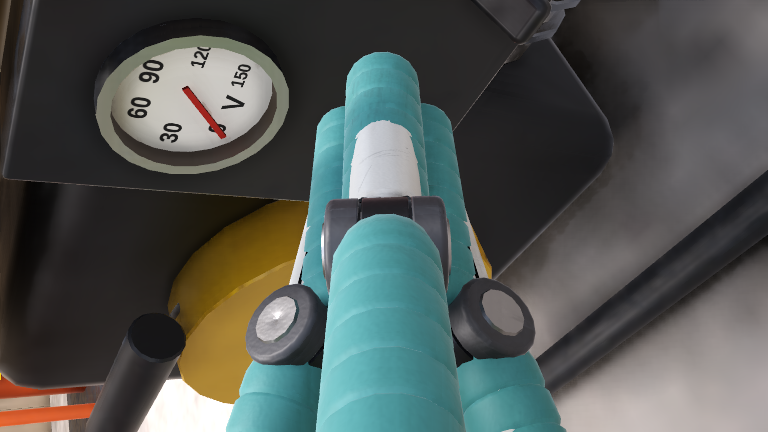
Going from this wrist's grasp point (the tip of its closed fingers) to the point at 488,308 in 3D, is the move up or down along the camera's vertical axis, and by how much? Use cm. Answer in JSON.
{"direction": "down", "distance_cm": 2.8}

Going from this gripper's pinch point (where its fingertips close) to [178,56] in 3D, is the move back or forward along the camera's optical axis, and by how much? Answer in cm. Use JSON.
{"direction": "forward", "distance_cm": 7.7}

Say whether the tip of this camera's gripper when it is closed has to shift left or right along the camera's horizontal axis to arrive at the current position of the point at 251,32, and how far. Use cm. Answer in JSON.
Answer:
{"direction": "left", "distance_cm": 4.1}

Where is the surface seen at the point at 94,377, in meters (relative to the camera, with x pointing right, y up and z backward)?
(-0.191, -0.106, -0.453)

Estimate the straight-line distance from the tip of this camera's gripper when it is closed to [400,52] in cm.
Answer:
11.5

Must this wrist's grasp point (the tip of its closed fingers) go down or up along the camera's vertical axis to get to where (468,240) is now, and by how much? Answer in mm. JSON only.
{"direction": "down", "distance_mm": 18}

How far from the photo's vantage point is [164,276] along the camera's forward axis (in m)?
0.388

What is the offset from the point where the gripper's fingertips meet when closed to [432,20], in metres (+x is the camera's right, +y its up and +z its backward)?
(0.016, 0.052, -0.100)

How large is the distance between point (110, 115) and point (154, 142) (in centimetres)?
2.4

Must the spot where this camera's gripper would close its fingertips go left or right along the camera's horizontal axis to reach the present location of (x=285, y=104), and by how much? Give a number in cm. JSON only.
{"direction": "left", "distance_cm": 3.3}

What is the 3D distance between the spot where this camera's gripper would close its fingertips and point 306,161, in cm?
14.1

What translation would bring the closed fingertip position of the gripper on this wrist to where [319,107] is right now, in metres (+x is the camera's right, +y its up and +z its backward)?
(-0.023, 0.025, -0.116)

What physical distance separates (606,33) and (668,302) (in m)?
0.209

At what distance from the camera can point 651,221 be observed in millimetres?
478

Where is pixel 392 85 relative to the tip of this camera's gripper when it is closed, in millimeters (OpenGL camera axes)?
(1, 9, 11)

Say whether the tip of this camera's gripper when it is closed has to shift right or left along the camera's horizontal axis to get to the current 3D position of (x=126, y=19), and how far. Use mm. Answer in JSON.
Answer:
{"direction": "left", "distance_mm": 73}

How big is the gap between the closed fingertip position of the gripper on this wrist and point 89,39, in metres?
0.112

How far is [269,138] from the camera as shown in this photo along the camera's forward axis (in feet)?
0.787

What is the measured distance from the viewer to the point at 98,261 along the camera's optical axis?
35.8cm

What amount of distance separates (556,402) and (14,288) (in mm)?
390
